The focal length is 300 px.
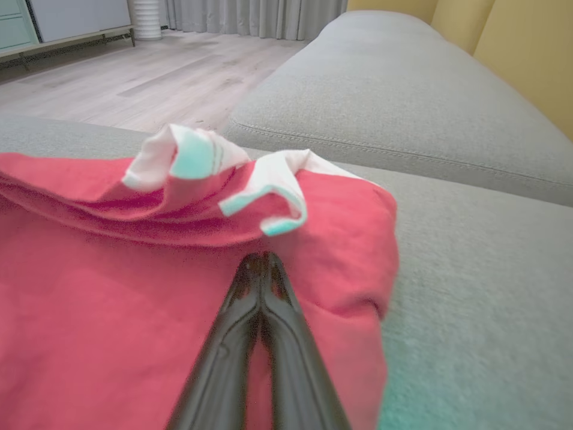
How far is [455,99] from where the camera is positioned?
0.50 metres

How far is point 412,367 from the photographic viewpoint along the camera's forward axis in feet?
0.38

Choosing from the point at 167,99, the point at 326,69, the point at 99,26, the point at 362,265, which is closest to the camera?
the point at 362,265

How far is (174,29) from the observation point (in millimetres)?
3310

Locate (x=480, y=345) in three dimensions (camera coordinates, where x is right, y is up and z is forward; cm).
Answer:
(8.3, -5.6, 12.9)

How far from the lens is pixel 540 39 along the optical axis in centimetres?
73.4

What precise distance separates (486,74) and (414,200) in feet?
2.20

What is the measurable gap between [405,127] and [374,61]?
0.31m

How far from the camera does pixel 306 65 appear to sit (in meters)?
0.64

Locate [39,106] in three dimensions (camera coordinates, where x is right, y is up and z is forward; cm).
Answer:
(-117.6, 52.4, 132.1)

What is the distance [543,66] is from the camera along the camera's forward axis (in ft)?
2.27

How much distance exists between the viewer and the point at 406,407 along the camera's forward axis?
0.10m

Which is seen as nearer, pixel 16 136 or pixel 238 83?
pixel 16 136

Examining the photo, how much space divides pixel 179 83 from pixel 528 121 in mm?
1709

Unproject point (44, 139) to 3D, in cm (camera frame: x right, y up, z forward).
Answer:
(-23.2, 7.4, 26.4)

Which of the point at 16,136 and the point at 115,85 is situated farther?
the point at 115,85

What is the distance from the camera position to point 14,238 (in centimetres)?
8.9

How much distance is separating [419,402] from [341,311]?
0.162 feet

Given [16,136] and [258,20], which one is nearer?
[16,136]

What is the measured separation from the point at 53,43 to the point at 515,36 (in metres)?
2.36

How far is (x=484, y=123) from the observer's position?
446 millimetres

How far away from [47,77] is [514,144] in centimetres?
228.9

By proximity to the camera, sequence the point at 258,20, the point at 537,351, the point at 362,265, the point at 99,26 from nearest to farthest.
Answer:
the point at 362,265, the point at 537,351, the point at 99,26, the point at 258,20
